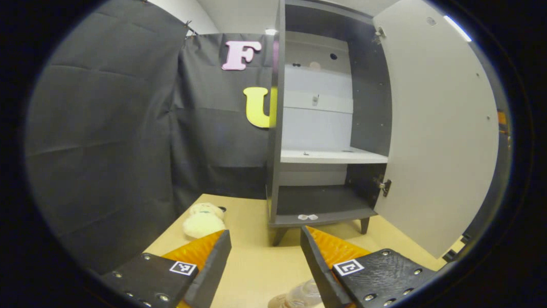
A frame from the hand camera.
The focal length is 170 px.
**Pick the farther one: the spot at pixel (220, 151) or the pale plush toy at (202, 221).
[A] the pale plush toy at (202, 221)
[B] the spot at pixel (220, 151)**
[B] the spot at pixel (220, 151)

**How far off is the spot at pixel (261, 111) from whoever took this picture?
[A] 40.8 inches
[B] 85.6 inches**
[A] 40.8 inches

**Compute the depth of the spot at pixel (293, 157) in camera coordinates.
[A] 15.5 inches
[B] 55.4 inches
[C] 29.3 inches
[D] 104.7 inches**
[A] 15.5 inches

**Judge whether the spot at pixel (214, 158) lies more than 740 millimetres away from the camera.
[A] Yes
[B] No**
[A] Yes

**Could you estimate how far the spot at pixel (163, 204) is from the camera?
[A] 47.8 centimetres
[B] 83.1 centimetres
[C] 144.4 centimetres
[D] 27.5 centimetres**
[B] 83.1 centimetres

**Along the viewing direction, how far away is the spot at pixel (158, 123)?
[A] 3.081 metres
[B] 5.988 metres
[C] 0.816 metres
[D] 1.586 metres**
[C] 0.816 metres

